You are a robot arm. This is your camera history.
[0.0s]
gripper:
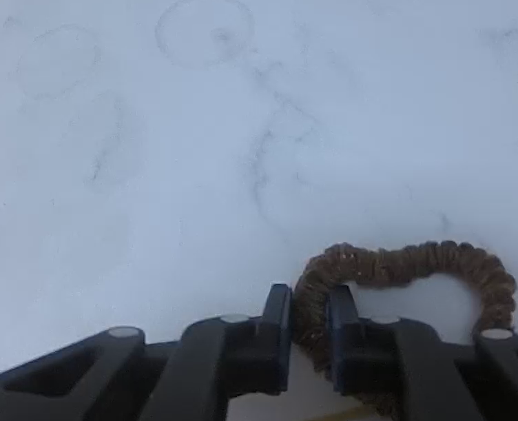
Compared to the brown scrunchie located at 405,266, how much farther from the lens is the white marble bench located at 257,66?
43 millimetres
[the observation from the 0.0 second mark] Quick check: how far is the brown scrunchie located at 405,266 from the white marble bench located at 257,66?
102 millimetres
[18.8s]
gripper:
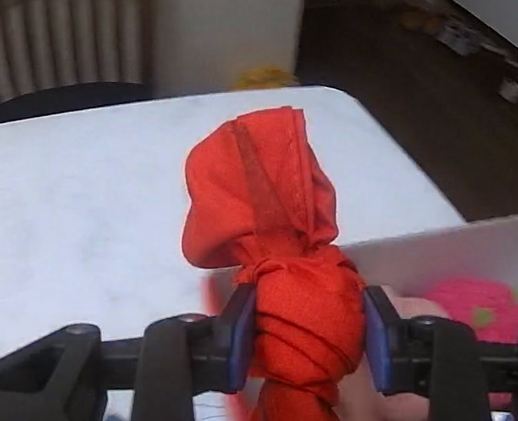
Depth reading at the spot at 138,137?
515 millimetres
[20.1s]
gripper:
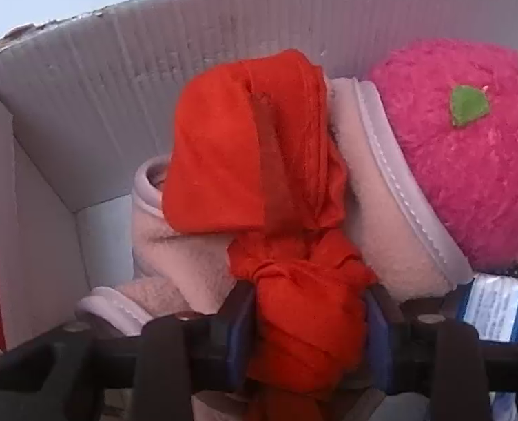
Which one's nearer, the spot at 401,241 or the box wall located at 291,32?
The spot at 401,241
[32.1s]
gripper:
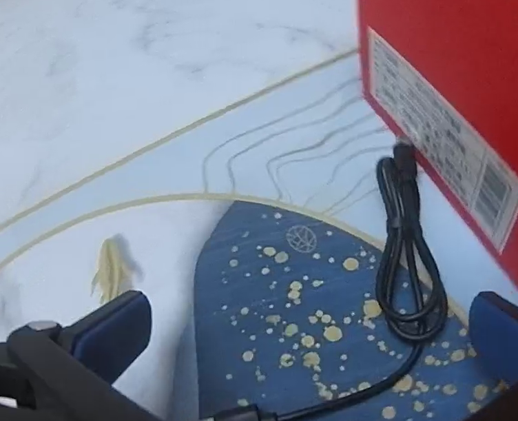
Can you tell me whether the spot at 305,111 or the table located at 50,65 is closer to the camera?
The spot at 305,111
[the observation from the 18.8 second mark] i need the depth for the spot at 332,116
560 millimetres
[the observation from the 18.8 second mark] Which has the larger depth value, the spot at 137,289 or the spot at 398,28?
The spot at 398,28
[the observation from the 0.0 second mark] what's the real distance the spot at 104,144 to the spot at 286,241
83 millimetres
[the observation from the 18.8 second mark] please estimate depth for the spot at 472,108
1875 millimetres
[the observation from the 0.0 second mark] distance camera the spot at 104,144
200 millimetres
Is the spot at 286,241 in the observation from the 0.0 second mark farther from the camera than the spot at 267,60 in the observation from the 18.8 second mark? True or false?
False
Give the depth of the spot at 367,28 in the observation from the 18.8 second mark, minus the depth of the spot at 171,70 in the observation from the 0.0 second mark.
2045 millimetres
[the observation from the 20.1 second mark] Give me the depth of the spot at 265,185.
128 millimetres
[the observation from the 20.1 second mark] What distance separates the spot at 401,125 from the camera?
161 millimetres
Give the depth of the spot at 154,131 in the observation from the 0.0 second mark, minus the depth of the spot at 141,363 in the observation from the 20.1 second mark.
114 millimetres
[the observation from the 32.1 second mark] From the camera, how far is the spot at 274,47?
269 millimetres
